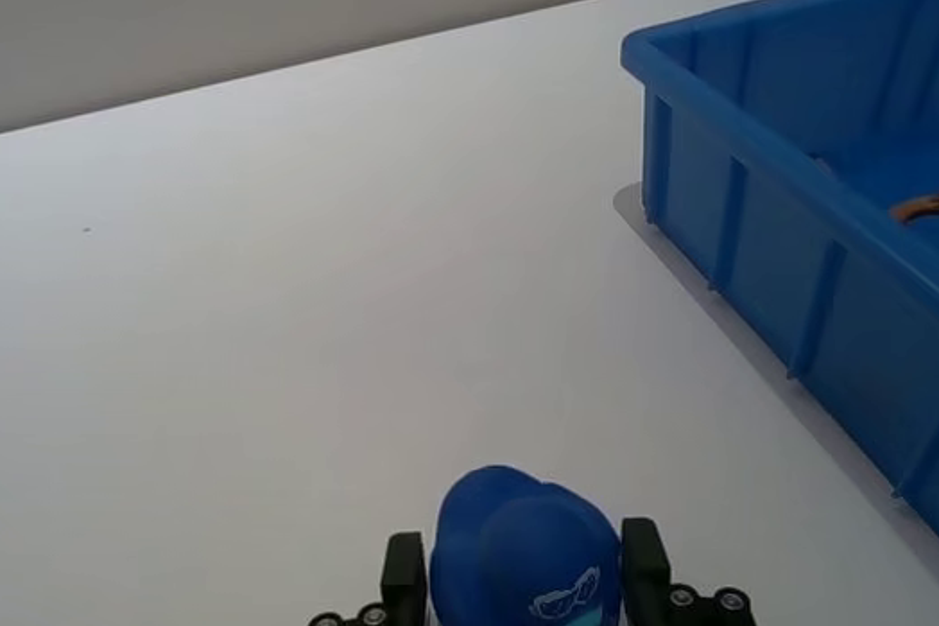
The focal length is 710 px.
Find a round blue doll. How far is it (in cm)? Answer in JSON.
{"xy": [527, 578], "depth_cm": 14.4}
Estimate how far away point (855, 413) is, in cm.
19.2
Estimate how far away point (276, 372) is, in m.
0.238
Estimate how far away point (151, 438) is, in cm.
22.1
